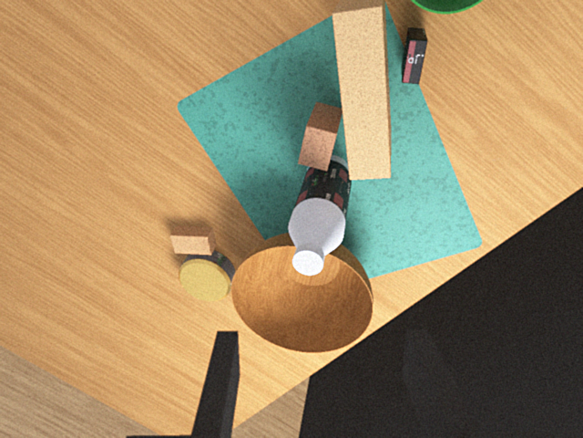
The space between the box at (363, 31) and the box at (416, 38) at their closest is 14 mm.
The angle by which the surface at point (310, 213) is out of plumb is 25°.
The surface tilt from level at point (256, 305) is 67°.
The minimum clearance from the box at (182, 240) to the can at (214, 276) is 5 mm.
